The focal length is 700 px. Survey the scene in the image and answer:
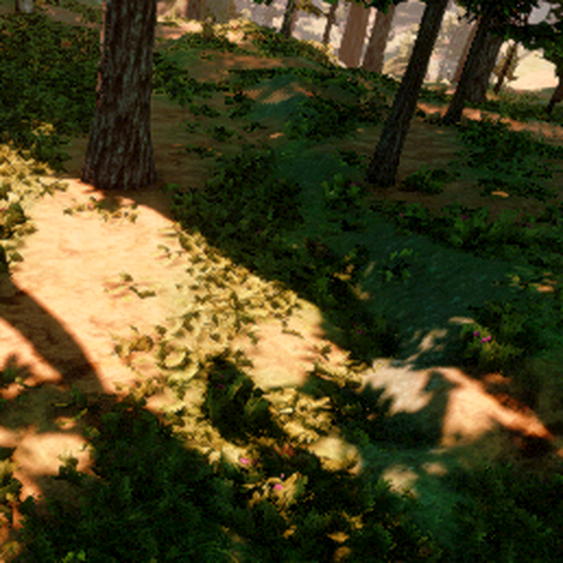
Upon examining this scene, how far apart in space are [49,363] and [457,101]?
15815mm

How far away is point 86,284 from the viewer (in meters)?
9.55

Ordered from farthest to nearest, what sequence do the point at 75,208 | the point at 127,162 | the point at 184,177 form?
the point at 184,177, the point at 127,162, the point at 75,208

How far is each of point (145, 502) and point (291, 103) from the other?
13.7m

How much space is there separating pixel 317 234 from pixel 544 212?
13.3 feet

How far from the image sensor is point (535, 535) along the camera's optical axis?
6130 millimetres

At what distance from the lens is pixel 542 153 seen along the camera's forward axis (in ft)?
56.4

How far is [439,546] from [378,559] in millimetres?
514

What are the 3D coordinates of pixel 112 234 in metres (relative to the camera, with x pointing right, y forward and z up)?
(-2.78, 11.12, 0.75)

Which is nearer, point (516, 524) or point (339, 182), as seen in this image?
point (516, 524)

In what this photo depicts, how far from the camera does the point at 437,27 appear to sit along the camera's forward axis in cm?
1262

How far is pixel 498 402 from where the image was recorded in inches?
299

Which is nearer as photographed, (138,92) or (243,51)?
(138,92)

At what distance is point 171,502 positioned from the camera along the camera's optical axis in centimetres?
605

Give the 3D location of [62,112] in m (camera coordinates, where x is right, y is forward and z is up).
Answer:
(-5.39, 16.81, 4.07)

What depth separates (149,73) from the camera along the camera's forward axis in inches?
488

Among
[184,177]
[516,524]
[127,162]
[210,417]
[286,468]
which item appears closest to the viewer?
[516,524]

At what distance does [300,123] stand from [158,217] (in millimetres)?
6306

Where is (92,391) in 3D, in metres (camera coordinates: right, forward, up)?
(-2.10, 7.40, -1.22)

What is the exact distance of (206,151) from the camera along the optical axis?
50.8 ft

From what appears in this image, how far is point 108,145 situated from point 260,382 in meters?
6.41

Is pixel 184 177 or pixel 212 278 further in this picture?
pixel 184 177

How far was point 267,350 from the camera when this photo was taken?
28.9ft
